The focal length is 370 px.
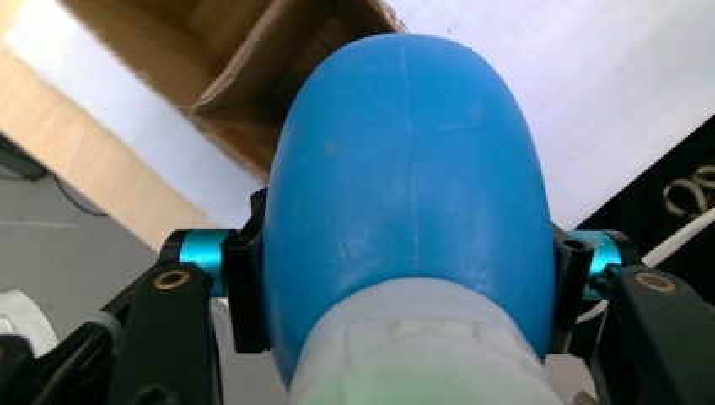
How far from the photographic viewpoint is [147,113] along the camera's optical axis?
13.31 inches

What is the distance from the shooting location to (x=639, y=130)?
0.330 m

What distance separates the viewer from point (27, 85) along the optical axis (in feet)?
1.102

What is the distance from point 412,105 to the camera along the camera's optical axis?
0.256 feet

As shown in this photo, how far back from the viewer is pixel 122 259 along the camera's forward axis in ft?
3.759

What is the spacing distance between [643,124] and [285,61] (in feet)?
1.044

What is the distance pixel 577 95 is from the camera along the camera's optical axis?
32.2 centimetres

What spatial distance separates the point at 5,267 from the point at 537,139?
60.66 inches

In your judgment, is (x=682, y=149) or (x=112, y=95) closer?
(x=112, y=95)

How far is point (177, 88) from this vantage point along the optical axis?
186 mm

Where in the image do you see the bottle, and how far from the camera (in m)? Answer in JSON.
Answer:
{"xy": [408, 159], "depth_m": 0.074}

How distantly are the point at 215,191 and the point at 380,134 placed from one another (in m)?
0.317

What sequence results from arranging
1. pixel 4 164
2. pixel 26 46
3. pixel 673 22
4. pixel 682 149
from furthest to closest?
pixel 4 164
pixel 682 149
pixel 26 46
pixel 673 22

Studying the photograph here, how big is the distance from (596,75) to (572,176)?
91 mm

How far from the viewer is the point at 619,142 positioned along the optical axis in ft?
1.093

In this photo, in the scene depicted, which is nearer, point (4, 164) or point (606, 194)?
point (606, 194)

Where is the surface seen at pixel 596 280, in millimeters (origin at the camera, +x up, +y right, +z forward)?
(-18, 55, 83)

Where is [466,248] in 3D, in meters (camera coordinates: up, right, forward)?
(-0.009, 0.020, 0.069)
